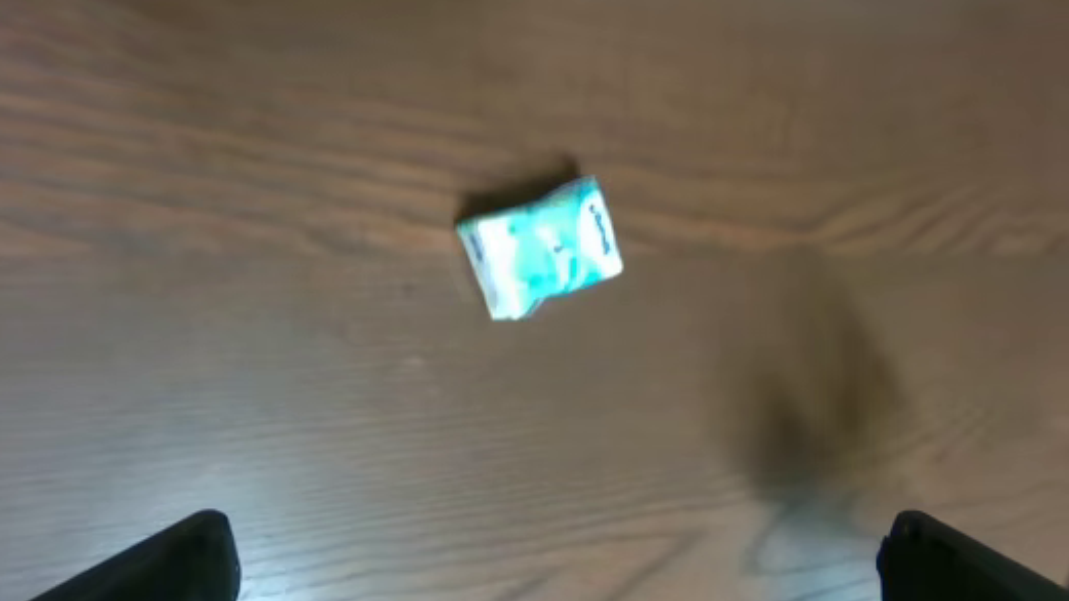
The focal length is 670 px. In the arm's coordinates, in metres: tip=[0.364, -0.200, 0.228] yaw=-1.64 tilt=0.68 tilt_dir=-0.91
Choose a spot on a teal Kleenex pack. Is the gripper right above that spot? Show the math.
Teal Kleenex pack: at (540, 245)
Going straight down, the gripper lands at: (276, 376)
Error right in the picture: about 0.113 m
Error up in the picture: about 0.062 m
Picture right, in the arm's axes = (cos(yaw), sin(yaw)) = (cos(-1.64), sin(-1.64)) = (-0.069, -0.998)
Picture up, in the arm's axes = (-sin(yaw), cos(yaw)) = (0.998, -0.069)
Move = error right * picture right + error up * picture up = 0.113 * (-0.069, -0.998) + 0.062 * (0.998, -0.069) = (0.054, -0.117) m
Target = tip + move = (0.364, -0.200) + (0.054, -0.117) = (0.418, -0.317) m
Length of the move = sqrt(0.054^2 + (-0.117)^2) = 0.129 m
Lined up (within 0.02 m)? 0.129 >= 0.02, so no
